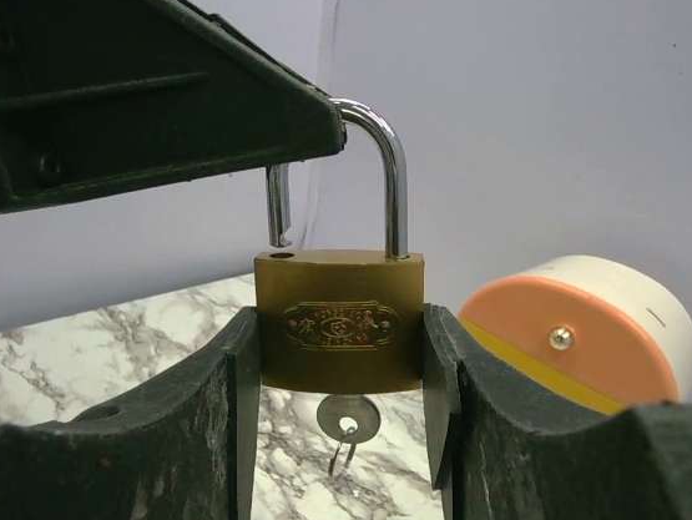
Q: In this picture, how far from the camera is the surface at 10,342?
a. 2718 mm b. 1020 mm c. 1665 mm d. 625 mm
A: d
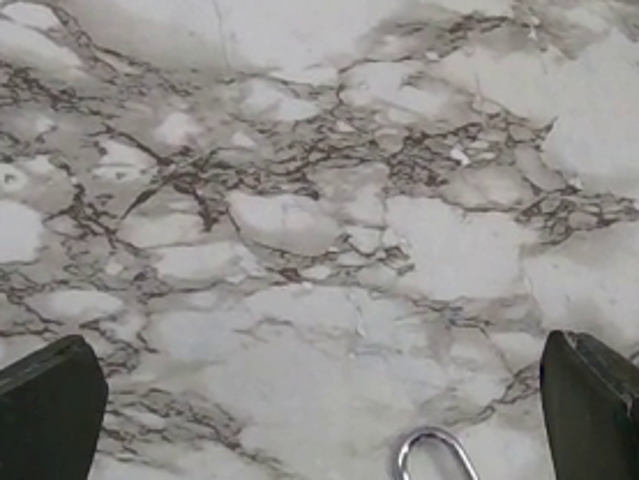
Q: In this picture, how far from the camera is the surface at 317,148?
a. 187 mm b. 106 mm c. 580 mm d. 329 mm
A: d
